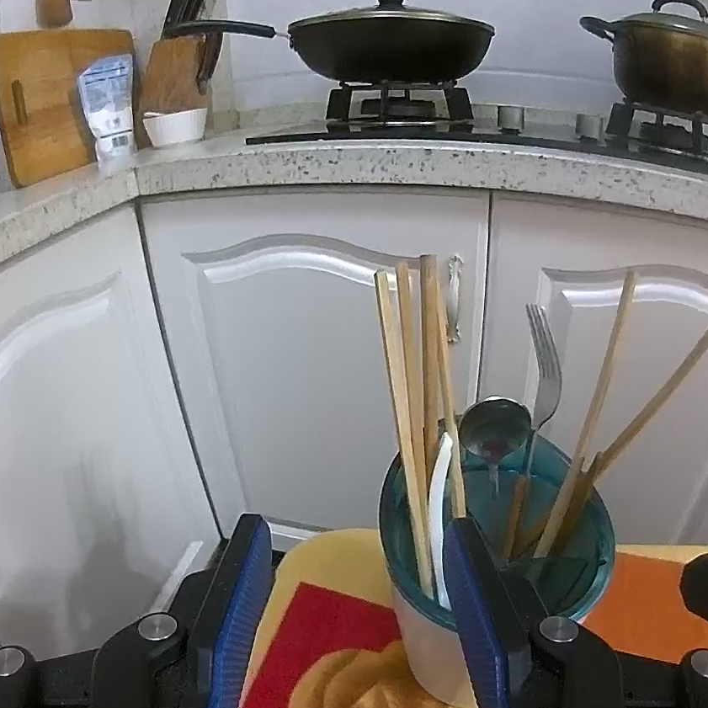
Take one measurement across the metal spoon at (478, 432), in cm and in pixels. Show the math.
Real size ≈ 3.4 cm
Edges: (459, 422), (513, 452)
Apparent size = √((513 − 459)² + (452 − 422)²) = 62 px
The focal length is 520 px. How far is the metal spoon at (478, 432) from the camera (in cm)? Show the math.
Distance = focal length × real size ÷ apparent size = 520 × 3.4 ÷ 62 = 28.5 cm
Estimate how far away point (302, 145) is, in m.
0.543
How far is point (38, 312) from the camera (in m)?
0.486
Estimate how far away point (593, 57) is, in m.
0.791
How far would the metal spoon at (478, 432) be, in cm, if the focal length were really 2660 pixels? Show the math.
Distance = focal length × real size ÷ apparent size = 2660 × 3.4 ÷ 62 = 145.9 cm
